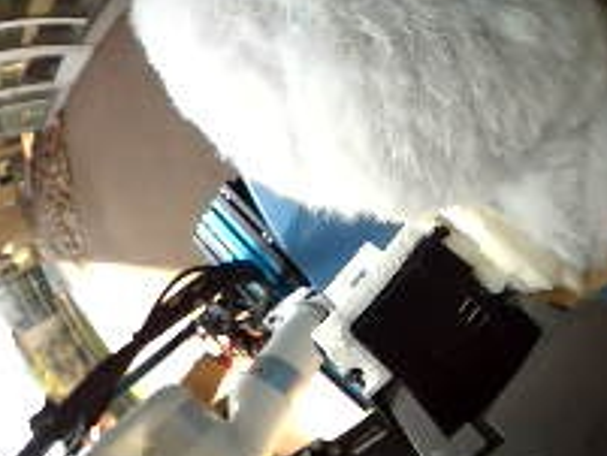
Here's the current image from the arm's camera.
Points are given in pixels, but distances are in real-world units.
Prompt: Tell me how far it is between the point at [86, 80] and the point at [218, 209]. Tell me briefly.
Response: About 2.97m, straight-line.

Prompt: Tell me how far it is between the point at [200, 427] and the point at [119, 246]. Tell me briefly.
Response: About 2.99m, straight-line.

Prompt: Tell me how far it is between the point at [86, 110] and the point at [134, 113]. Tell me briefly.
Response: About 1.25m, straight-line.

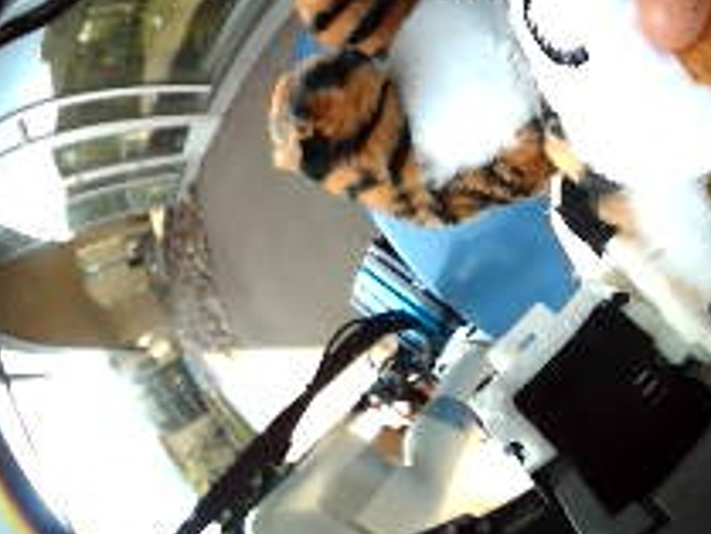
Prompt: Tell me how far it is between the point at [229, 355] and the point at [542, 260]. Tell me briefly.
Response: About 5.80m, straight-line.

Prompt: Tell me how far it is between the point at [212, 236] and the point at [301, 270]. Tell me briefly.
Response: About 2.20m, straight-line.

Prompt: Tell me how far it is between the point at [508, 318] and the point at [226, 287]. Tell me briefly.
Response: About 4.11m, straight-line.

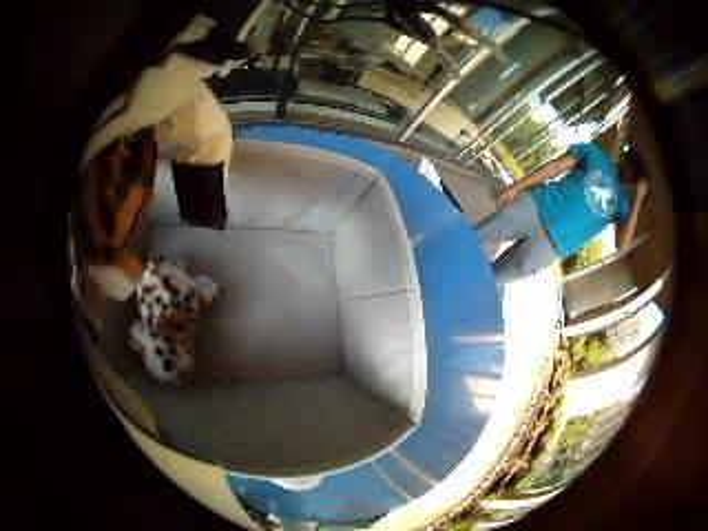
Prompt: Tell me how far it is between the point at [310, 191] and the point at [341, 394]. Tell me briefly.
Response: About 0.22m, straight-line.

Prompt: Tell me how far it is between the point at [383, 226] and the point at [474, 310]. Tell me briefly.
Response: About 0.41m, straight-line.

Prompt: Tell me how far it is between the point at [255, 308] and the point at [410, 255]. Tell me briefly.
Response: About 0.20m, straight-line.

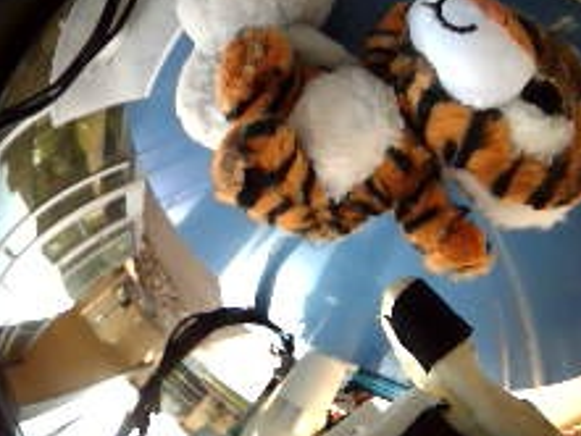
Prompt: Tell me how far it is between the point at [327, 224] and the point at [416, 221]. Tell me briefly.
Response: About 0.03m, straight-line.

Prompt: Tell me how far it is between the point at [450, 221] and the point at [303, 424]. Tell me briefly.
Response: About 0.36m, straight-line.

Prompt: Tell me how far it is between the point at [335, 369] and the point at [145, 258]. Tell me briefly.
Response: About 5.14m, straight-line.

